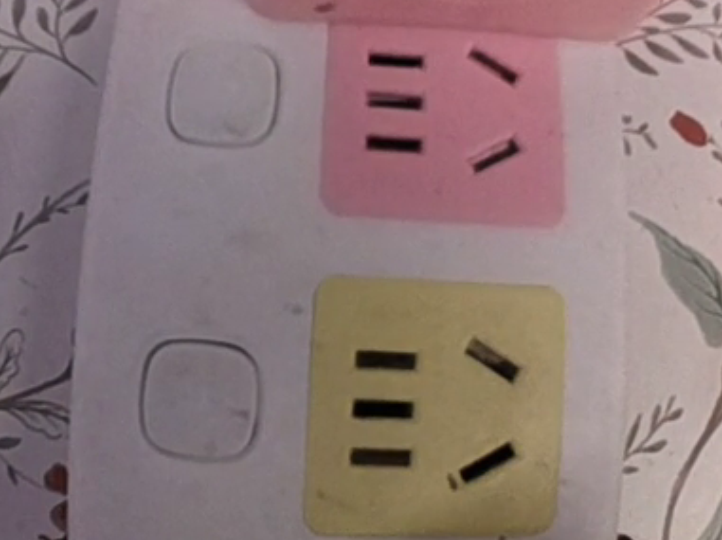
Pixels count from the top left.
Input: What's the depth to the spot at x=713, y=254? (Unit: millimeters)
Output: It's 119 mm away.
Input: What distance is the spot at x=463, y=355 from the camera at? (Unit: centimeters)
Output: The depth is 8.1 cm.
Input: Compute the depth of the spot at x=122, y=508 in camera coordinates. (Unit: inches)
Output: Approximately 3.0 in.
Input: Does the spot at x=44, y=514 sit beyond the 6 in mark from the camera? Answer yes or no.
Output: no
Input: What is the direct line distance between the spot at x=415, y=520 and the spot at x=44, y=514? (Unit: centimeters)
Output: The distance is about 7.2 cm.
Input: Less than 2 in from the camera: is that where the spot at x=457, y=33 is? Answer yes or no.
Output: no
